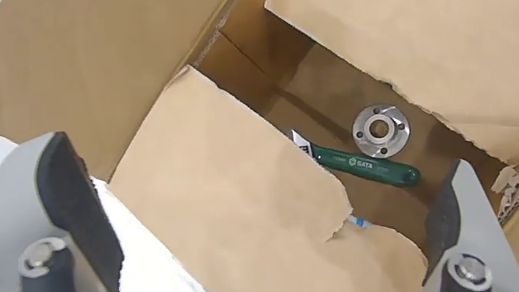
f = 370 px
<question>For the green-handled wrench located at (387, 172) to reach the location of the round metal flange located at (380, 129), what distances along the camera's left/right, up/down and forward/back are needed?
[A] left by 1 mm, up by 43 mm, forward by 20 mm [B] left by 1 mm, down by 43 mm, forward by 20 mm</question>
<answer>A</answer>
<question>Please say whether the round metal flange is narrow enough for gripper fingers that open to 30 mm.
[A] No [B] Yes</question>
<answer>A</answer>
